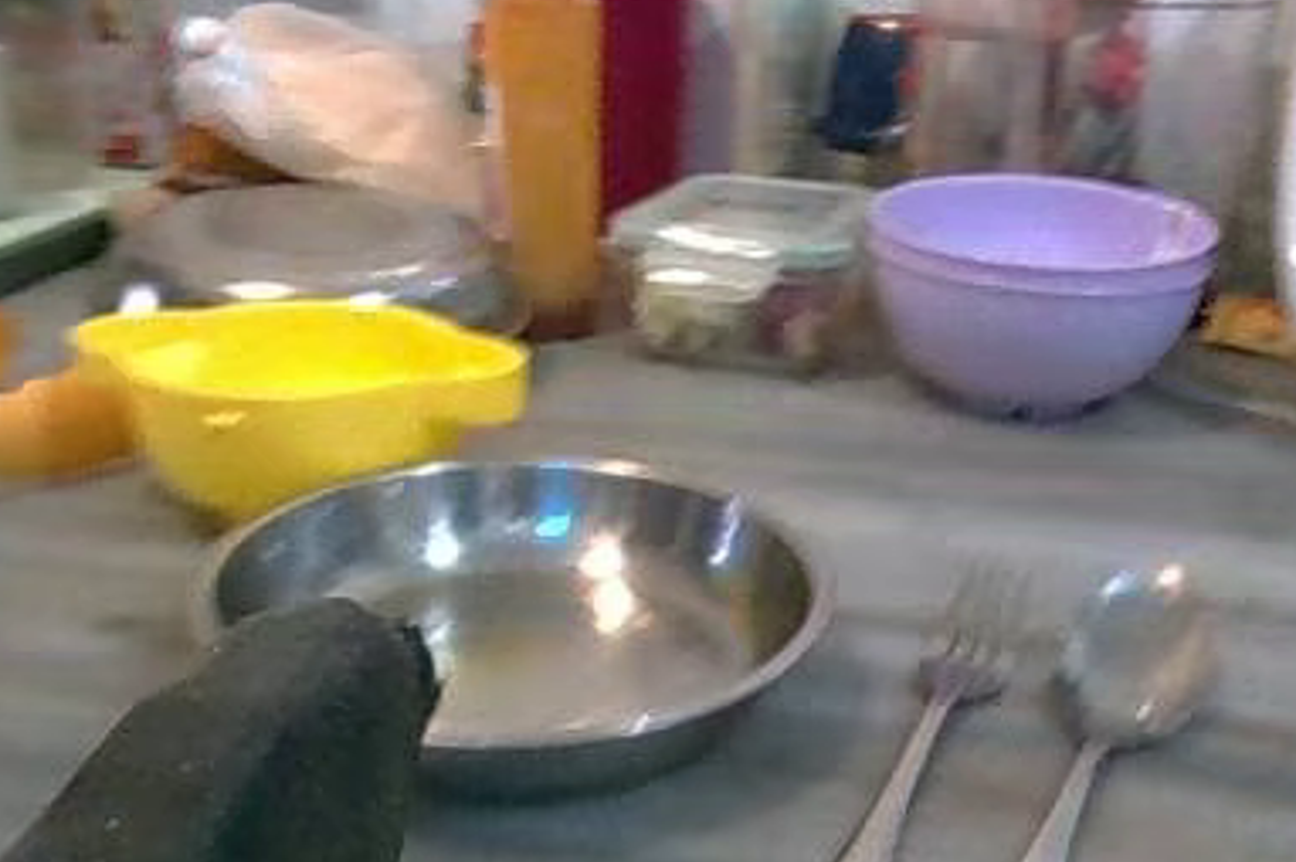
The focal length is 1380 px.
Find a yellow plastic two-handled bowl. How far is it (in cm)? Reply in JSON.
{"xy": [266, 402], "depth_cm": 39.3}
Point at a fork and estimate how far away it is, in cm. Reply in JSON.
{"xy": [968, 663], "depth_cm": 37.8}
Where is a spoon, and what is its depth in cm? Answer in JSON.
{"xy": [1131, 673], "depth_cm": 36.0}
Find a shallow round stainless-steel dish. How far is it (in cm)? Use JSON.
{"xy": [605, 605], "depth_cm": 38.8}
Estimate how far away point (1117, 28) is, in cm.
71.1
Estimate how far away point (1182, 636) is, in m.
0.367
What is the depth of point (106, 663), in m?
0.363
